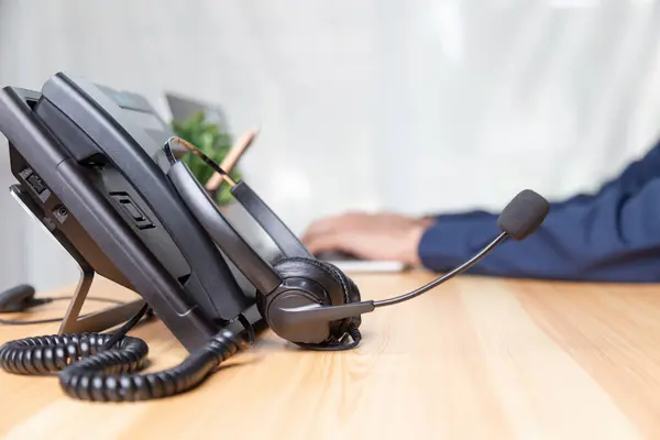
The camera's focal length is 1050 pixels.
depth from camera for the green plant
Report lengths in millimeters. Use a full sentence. In this image, the depth of the green plant is roughly 1209mm.
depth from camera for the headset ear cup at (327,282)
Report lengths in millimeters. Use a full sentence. In this image, the depth of the headset ear cup at (327,282) is roughly 651mm.
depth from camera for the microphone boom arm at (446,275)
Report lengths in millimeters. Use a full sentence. In this image, the depth of the microphone boom arm at (446,275) is roughly 643mm.
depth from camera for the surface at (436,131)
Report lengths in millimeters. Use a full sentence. In this image, the depth of the surface at (436,131) is roughly 1744mm.
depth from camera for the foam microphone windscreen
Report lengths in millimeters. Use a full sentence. In this image, the depth of the foam microphone windscreen is roughly 633mm.
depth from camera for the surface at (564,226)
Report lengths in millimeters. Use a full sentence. In this image, the depth of the surface at (564,226) is roughly 1005mm.
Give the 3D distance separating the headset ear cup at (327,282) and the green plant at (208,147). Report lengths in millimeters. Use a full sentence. Measured point to point, the headset ear cup at (327,282) and the green plant at (208,147) are 587mm apart.
